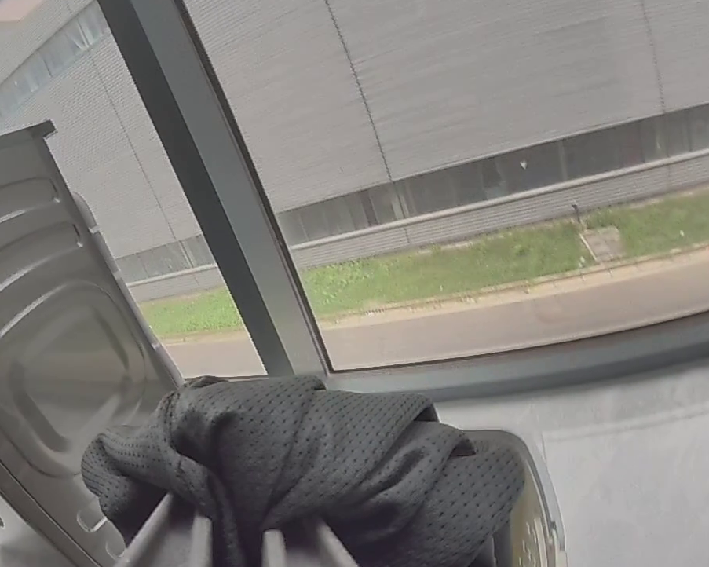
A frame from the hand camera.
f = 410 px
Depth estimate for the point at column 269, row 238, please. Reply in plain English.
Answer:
The depth of the point at column 269, row 238 is 32.3 in.
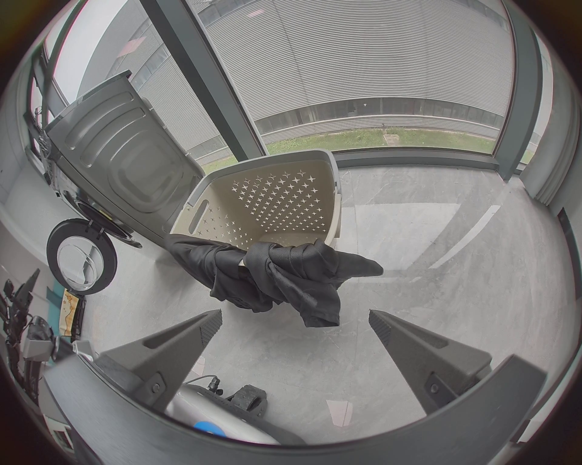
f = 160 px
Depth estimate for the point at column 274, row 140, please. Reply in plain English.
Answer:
The depth of the point at column 274, row 140 is 30.7 in.
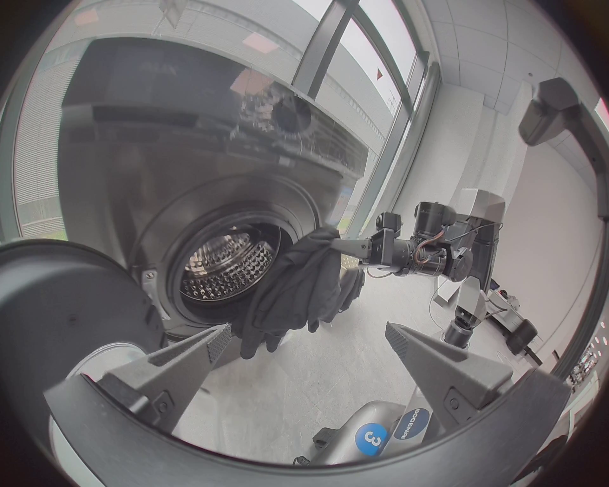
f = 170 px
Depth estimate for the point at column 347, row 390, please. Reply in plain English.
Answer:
The depth of the point at column 347, row 390 is 22.5 in.
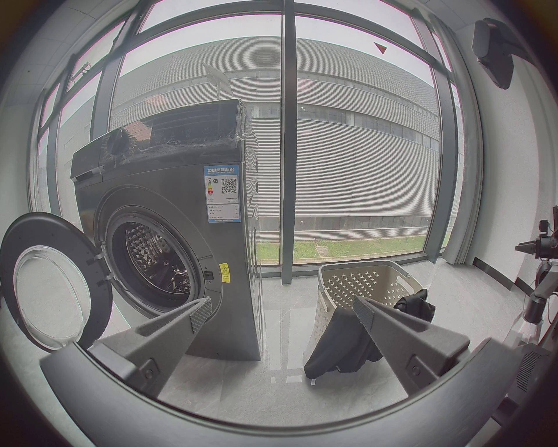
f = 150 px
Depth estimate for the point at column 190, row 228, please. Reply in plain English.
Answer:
The depth of the point at column 190, row 228 is 11.7 in.
